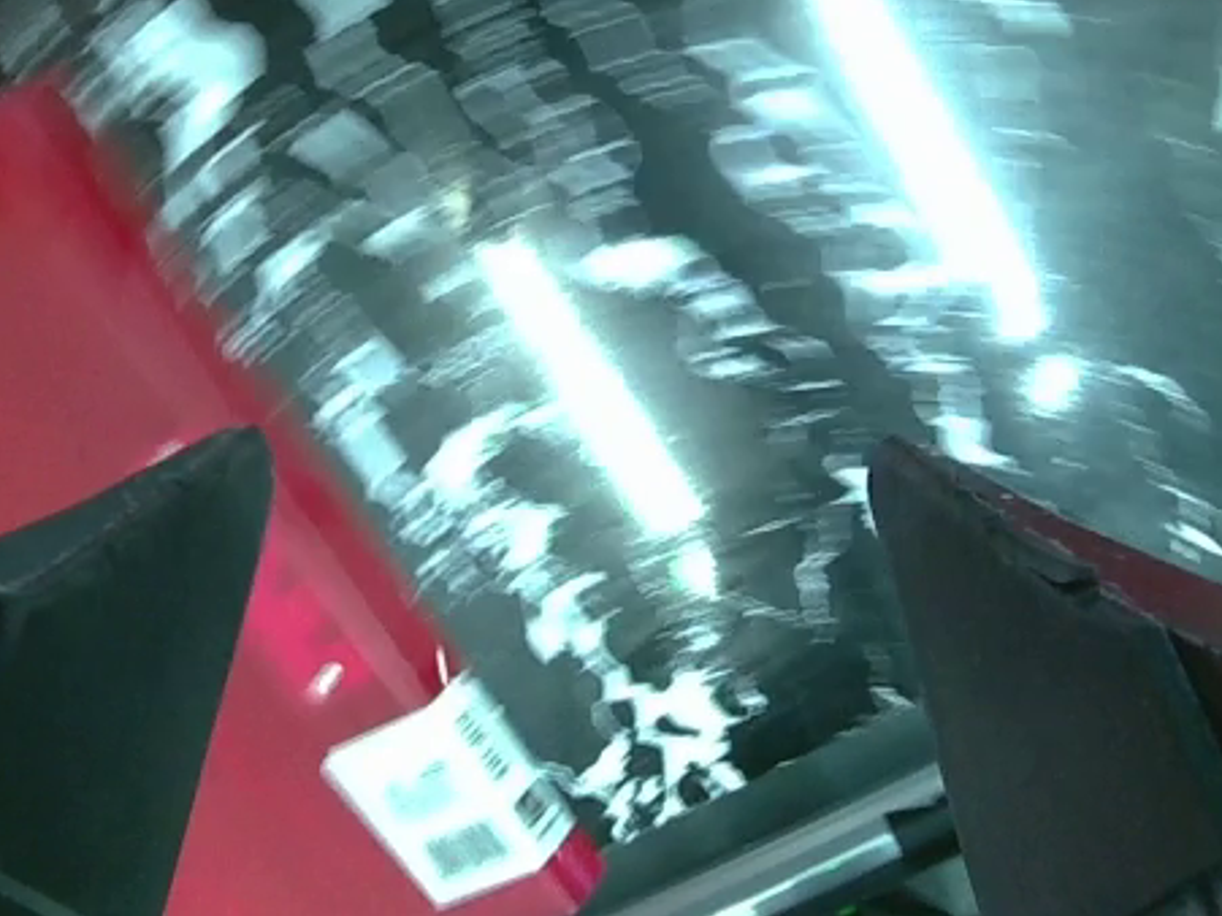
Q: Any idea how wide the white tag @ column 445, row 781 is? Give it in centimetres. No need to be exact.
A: 6cm.
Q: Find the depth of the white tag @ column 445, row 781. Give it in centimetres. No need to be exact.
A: 35cm.
